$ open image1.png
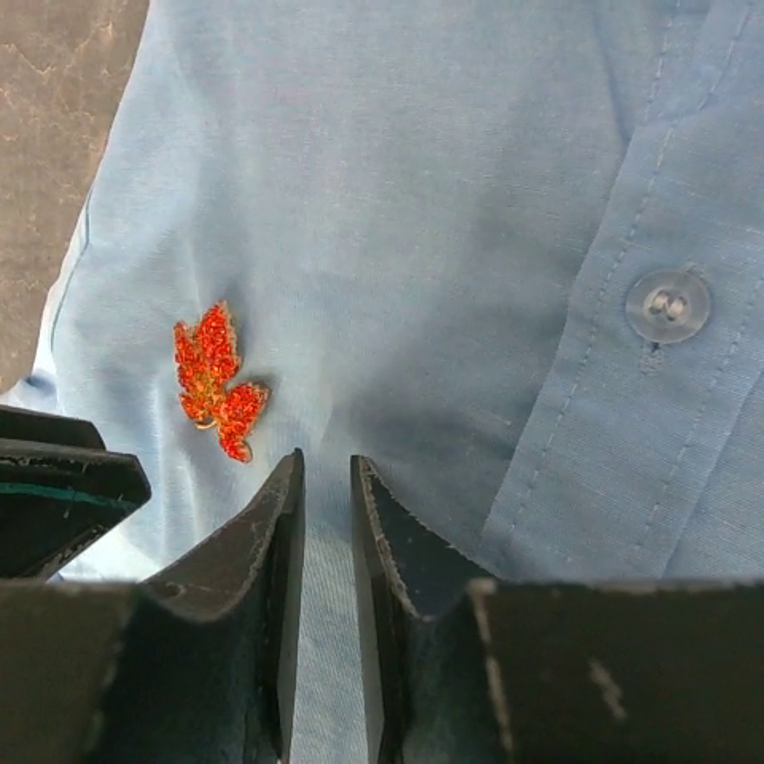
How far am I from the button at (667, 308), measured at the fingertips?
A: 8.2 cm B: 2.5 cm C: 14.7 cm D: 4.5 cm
A
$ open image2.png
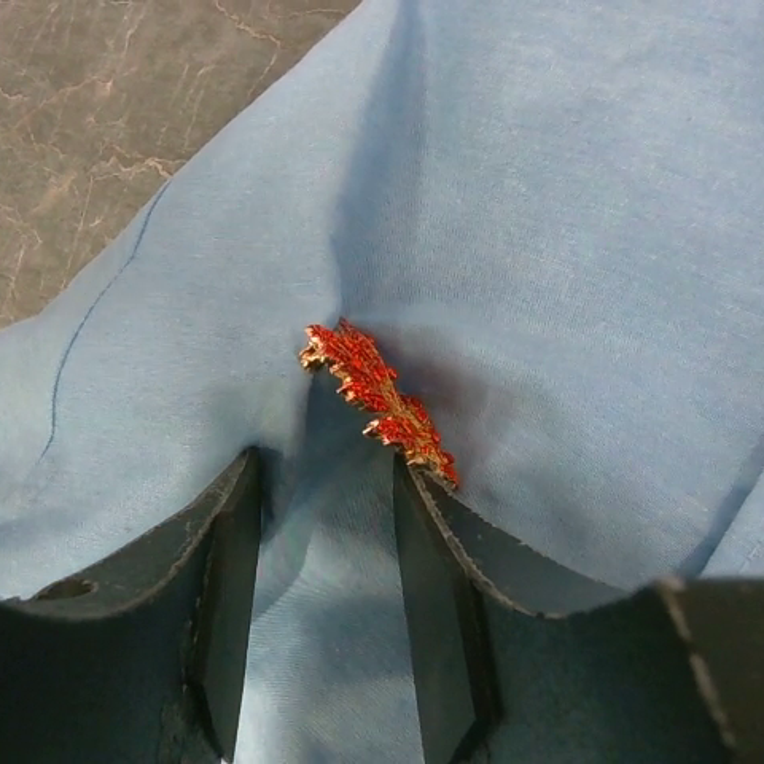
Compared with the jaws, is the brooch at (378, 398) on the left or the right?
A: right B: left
A
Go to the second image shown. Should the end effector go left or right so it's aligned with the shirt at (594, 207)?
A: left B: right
B
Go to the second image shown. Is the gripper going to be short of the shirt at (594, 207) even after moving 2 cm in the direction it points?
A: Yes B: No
A
